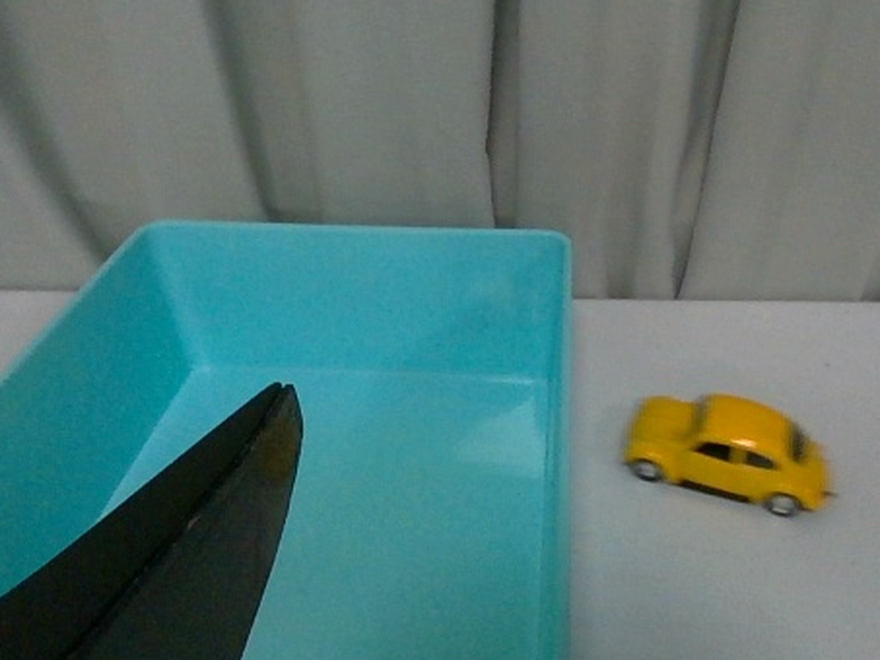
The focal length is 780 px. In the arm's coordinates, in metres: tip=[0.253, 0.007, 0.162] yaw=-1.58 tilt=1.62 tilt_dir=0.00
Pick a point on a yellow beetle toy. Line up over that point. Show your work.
Yellow beetle toy: pixel (725, 451)
Going straight down, the gripper lands: below the image
Offset right in the image ~ 0.098 m
Offset up in the image ~ 0.226 m
Image right, in the arm's axes = (cos(yaw), sin(yaw)) = (cos(-1.58), sin(-1.58)) = (-0.009, -1.000)
Image up, in the arm's axes = (-sin(yaw), cos(yaw)) = (1.000, -0.009)
Move = offset right * image right + offset up * image up = 0.098 * (-0.009, -1.000) + 0.226 * (1.000, -0.009) = (0.225, -0.100) m
New position = tip + move = (0.253, 0.007) + (0.225, -0.100) = (0.478, -0.093) m
Length of the move = sqrt(0.225**2 + (-0.100)**2) = 0.246 m
Lined up to begin with (within 0.02 m)? 0.246 >= 0.02, so no
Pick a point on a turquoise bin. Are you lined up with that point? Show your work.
Turquoise bin: pixel (564, 334)
Going straight down, the gripper lands: below the image
Offset right in the image ~ 0.010 m
Offset up in the image ~ 0.219 m
Image right, in the arm's axes = (cos(yaw), sin(yaw)) = (cos(-1.58), sin(-1.58)) = (-0.009, -1.000)
Image up, in the arm's axes = (-sin(yaw), cos(yaw)) = (1.000, -0.009)
Move = offset right * image right + offset up * image up = 0.010 * (-0.009, -1.000) + 0.219 * (1.000, -0.009) = (0.219, -0.012) m
New position = tip + move = (0.253, 0.007) + (0.219, -0.012) = (0.472, -0.005) m
Length of the move = sqrt(0.219**2 + (-0.012)**2) = 0.219 m
Lined up (within 0.02 m)? 0.219 >= 0.02, so no
